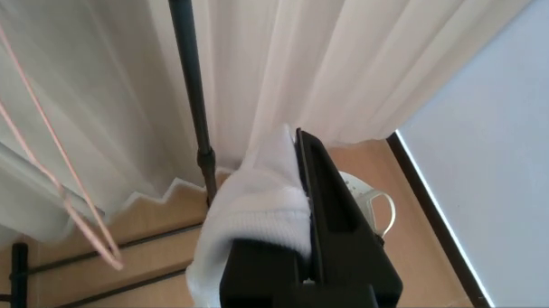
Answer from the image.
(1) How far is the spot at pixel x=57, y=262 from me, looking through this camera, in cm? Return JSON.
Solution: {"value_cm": 112.9}
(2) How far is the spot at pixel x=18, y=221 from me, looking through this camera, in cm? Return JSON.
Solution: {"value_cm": 96.9}
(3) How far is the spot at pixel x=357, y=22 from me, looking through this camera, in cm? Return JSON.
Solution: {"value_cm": 71.5}
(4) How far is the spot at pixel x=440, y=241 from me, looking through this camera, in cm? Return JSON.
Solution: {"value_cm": 140.6}
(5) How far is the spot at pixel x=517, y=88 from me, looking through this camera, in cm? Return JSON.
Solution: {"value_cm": 94.3}
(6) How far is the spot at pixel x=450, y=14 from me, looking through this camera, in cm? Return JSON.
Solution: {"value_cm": 81.2}
